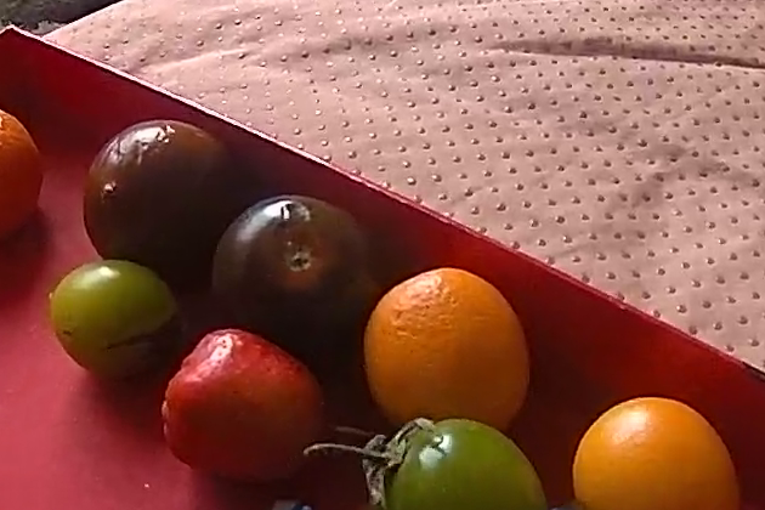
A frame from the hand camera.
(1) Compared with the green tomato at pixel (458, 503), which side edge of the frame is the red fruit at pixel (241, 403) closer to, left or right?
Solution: left
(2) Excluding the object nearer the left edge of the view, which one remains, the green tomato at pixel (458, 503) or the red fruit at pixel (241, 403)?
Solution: the green tomato
